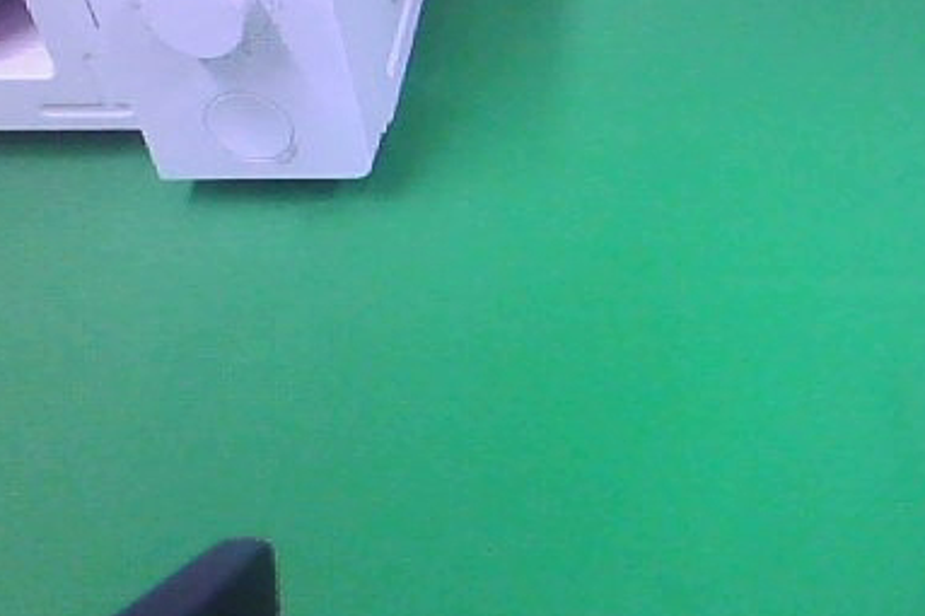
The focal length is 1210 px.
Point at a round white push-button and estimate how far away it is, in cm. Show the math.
Location: (247, 121)
Opposite edges: (206, 126), (293, 126)
Size in pixels = 293 − 206 = 87 px
Actual size ≈ 3.5 cm
Distance = focal length × actual size ÷ size in pixels = 1210 × 3.5 ÷ 87 = 48.7 cm
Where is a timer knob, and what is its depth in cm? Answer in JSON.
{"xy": [199, 6], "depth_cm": 44.0}
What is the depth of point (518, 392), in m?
0.460
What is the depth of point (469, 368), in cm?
46.9
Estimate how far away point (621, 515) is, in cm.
42.3
